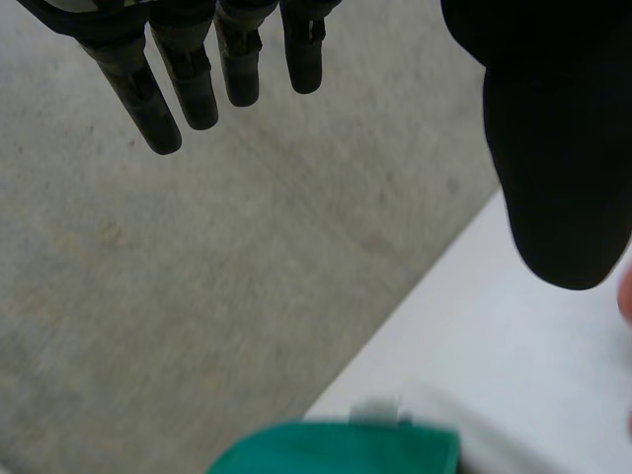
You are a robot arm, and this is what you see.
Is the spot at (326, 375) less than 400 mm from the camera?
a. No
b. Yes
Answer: a
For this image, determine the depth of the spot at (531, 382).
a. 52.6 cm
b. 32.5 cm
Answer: b
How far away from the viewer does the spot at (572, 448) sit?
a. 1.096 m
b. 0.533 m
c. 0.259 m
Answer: c
